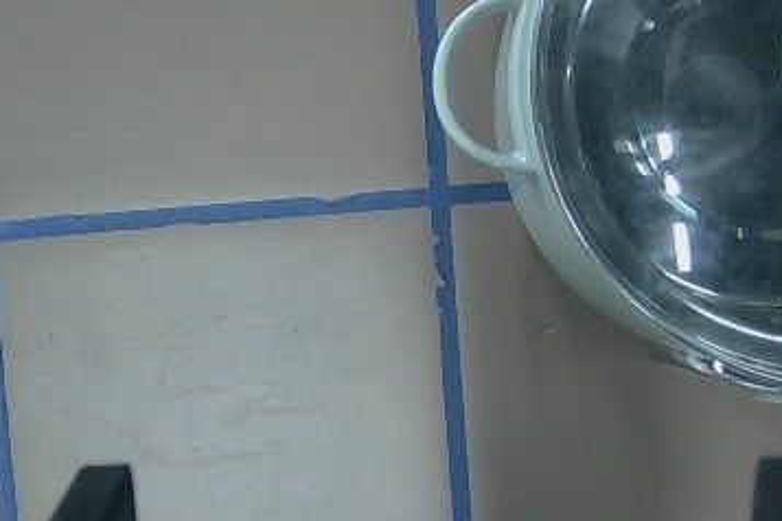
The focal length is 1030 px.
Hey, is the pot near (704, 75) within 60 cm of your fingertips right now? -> yep
